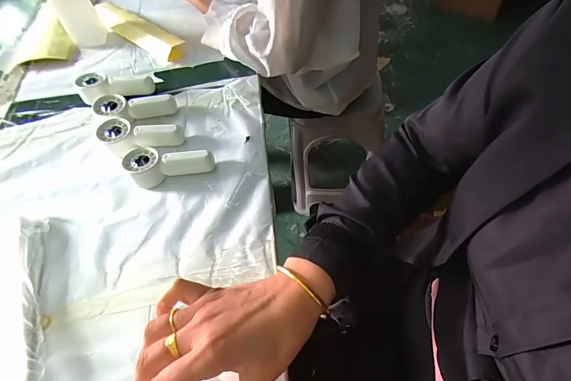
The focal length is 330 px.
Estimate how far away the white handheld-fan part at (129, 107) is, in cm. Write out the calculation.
Edge pixels: (91, 107), (178, 107)
Real size ≈ 13.2 cm
Size in the image = 178 - 91 = 87 px
Depth = focal length × real size / size in the image = 330 × 13.2 / 87 = 50.1 cm
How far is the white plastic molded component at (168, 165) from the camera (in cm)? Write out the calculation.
Edge pixels: (121, 164), (215, 164)
Real size ≈ 12.5 cm
Size in the image = 215 - 121 = 94 px
Depth = focal length × real size / size in the image = 330 × 12.5 / 94 = 43.9 cm
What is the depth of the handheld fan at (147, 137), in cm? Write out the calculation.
Edge pixels: (95, 133), (183, 143)
Real size ≈ 12.7 cm
Size in the image = √((183 - 95)² + (143 - 133)²) = 89 px
Depth = focal length × real size / size in the image = 330 × 12.7 / 89 = 47.1 cm
